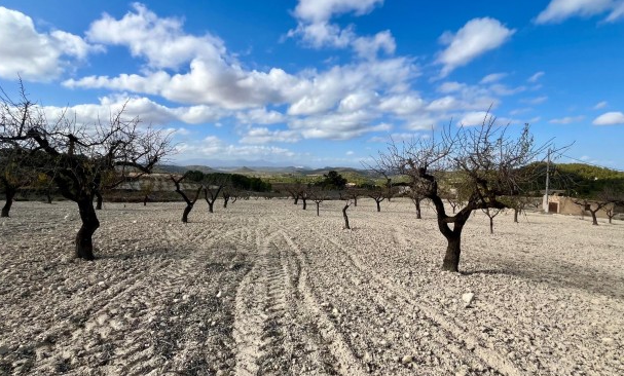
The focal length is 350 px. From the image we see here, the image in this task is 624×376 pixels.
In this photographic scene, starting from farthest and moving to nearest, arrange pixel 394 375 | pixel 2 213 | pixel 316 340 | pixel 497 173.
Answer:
pixel 2 213
pixel 497 173
pixel 316 340
pixel 394 375

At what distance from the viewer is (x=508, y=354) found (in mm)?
4712

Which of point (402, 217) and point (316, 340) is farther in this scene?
point (402, 217)

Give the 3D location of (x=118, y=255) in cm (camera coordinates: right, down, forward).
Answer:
(-565, 197, 1027)

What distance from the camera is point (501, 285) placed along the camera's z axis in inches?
323

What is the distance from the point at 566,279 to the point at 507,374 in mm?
6820

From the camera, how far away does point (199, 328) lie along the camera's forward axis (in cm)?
532

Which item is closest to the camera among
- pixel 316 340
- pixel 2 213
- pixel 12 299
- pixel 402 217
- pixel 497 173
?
pixel 316 340

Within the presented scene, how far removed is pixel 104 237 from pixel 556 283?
14.8 metres

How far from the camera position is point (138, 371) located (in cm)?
409

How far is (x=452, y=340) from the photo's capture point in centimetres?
512

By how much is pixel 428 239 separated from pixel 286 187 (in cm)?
4493

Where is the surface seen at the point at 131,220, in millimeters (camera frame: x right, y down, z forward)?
(-10597, 1909, 20586)

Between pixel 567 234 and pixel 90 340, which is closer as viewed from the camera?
pixel 90 340

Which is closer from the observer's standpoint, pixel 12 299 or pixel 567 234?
pixel 12 299

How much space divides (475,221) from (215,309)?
28.2 metres

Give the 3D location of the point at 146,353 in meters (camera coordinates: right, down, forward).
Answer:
(-2.11, 2.12, 4.49)

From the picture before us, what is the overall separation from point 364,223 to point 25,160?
18.7 metres

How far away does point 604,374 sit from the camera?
436 cm

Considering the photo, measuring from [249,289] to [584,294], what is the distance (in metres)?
7.49

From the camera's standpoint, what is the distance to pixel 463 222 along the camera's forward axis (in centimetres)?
910

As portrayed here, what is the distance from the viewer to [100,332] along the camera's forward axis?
16.6ft

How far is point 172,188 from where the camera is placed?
53.2 m
